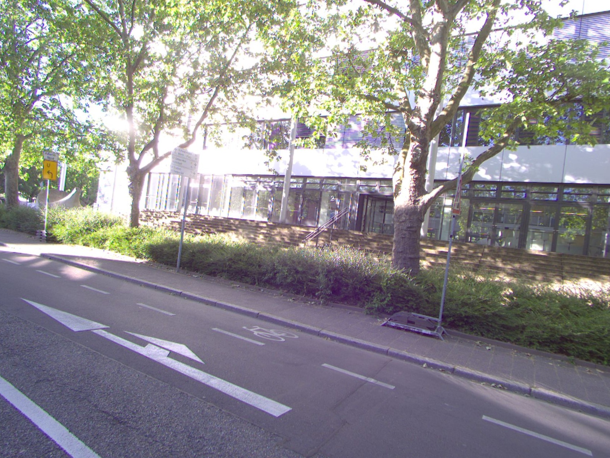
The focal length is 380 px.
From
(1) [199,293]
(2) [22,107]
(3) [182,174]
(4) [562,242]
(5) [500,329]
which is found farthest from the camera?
(4) [562,242]

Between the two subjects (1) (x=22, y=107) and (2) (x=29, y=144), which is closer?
(1) (x=22, y=107)

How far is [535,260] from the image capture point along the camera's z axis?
45.7 ft

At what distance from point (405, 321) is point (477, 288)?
225 centimetres

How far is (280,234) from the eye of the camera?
1883 cm

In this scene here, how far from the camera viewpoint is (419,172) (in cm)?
875

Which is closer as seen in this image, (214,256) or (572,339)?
(572,339)

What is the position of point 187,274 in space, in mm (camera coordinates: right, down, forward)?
(-3474, 1308, 10927)

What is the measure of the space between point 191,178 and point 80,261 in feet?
13.7

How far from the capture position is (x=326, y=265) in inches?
351

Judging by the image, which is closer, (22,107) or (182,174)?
(182,174)

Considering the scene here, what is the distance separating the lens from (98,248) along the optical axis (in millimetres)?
13544

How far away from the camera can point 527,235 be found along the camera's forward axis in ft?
60.4

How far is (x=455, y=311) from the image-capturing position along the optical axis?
24.8ft

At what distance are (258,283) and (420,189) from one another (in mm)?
4684

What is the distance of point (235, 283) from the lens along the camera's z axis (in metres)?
10.2

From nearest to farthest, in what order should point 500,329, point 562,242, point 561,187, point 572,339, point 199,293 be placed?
point 572,339 < point 500,329 < point 199,293 < point 561,187 < point 562,242

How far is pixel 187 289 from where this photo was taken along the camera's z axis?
29.0ft

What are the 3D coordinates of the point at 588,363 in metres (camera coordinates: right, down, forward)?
(4.73, 2.16, 6.41)

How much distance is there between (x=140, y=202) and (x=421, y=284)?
1050cm

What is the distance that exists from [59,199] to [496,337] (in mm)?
19925

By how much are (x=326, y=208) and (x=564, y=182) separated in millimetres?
12487

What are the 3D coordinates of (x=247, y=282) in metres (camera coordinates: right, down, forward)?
(-1.60, 1.42, 10.27)
